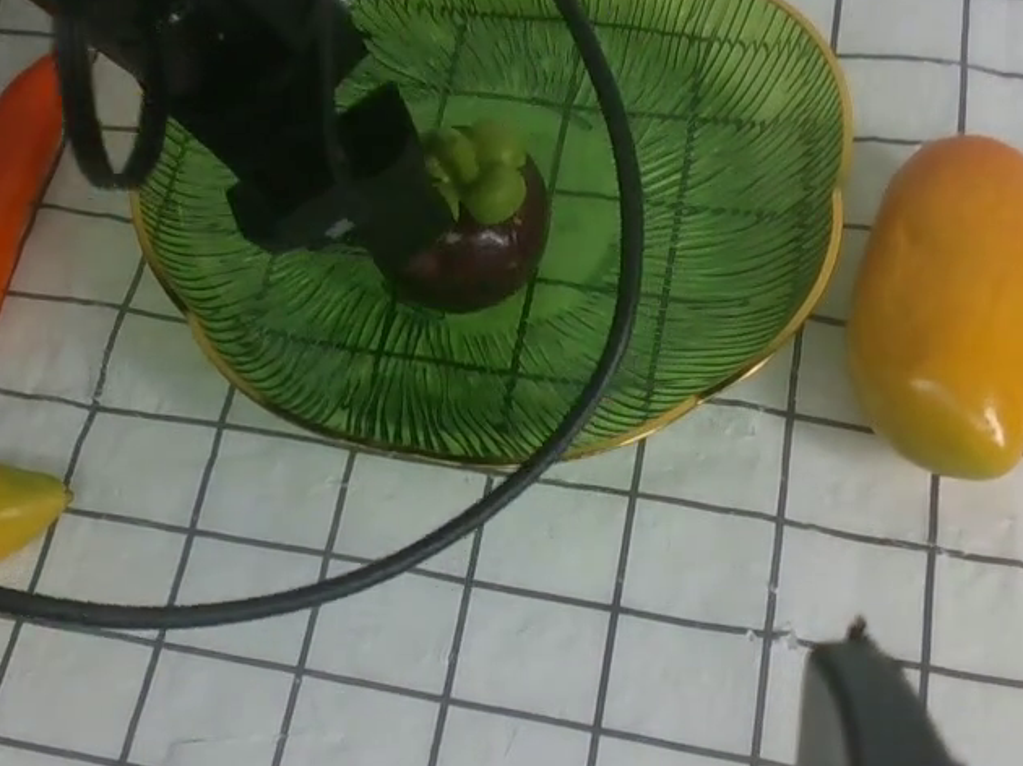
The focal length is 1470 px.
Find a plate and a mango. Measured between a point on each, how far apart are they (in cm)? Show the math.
Plate: at (419, 382), depth: about 51.4 cm
Mango: at (968, 276), depth: about 45.5 cm
Gap across the image: about 17.1 cm
Depth gap = 51.4 - 45.5 = 5.9 cm
Straight-line distance = sqrt(gap across the image^2 + depth gap^2) = sqrt(17.1^2 + 5.9^2) = 18.1 cm
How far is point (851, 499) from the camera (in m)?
0.483
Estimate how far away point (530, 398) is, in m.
0.509
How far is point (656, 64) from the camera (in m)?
0.566
